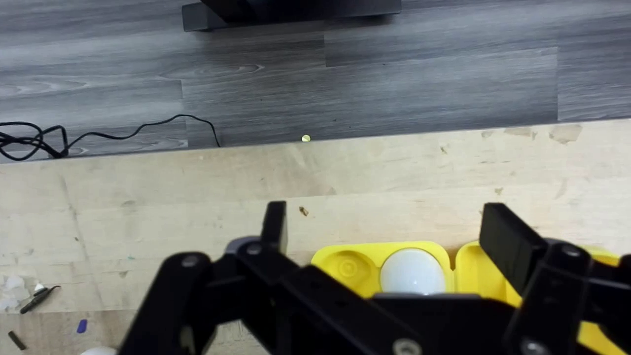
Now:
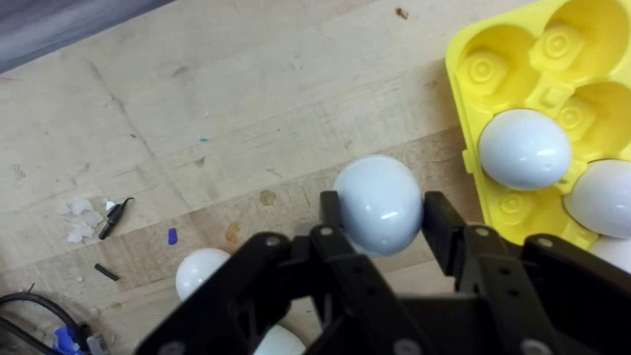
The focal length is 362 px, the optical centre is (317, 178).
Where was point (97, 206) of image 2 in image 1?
[28, 285]
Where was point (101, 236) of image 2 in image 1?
[23, 311]
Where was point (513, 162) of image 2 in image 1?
out of view
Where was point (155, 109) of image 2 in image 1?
[100, 224]
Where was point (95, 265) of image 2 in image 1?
[10, 332]
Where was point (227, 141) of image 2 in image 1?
[149, 264]
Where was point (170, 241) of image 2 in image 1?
[79, 330]
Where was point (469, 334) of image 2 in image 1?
on the gripper
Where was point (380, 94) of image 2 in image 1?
hidden
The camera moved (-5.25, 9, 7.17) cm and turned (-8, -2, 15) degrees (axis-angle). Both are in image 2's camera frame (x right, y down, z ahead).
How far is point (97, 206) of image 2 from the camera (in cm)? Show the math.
Match in image 1: (28, 285)
Lens distortion: small
With the camera's turn undone = (28, 285) rotated by (8, 2, -15) degrees = (88, 294)
Shift in y = 294 - 206 = 88 px
Pixels from centre = 294 - 178 = 116 px
Depth = (focal length * move down - pixels from centre * move ahead) / shift = (362 * 9 - 116 * 7.17) / 88 = (3258 - 831.72) / 88 = 2426.28 / 88 = 27.6 cm
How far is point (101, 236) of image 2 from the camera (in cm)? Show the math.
Match in image 1: (23, 311)
Lens distortion: small
With the camera's turn undone = (23, 311) rotated by (8, 2, -15) degrees = (92, 318)
Shift in y = 318 - 236 = 82 px
Pixels from centre = 318 - 178 = 140 px
Depth = (focal length * move down - pixels from centre * move ahead) / shift = (362 * 9 - 140 * 7.17) / 82 = (3258 - 1003.8) / 82 = 2254.2 / 82 = 27.5 cm
